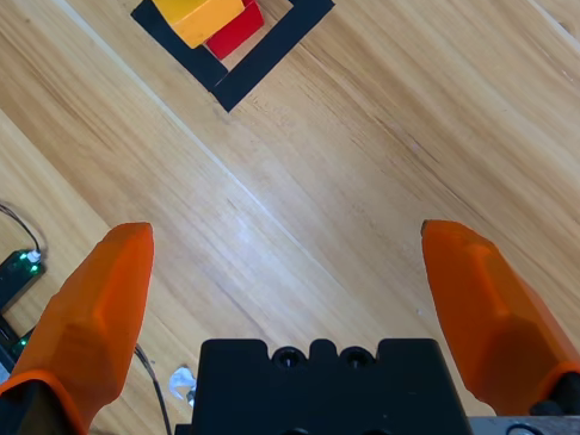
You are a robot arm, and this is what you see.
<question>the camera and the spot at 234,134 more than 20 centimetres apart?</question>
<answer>yes</answer>
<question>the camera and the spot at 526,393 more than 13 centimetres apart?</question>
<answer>no</answer>
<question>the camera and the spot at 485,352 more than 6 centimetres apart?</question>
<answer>yes</answer>
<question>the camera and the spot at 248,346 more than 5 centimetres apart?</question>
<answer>yes</answer>
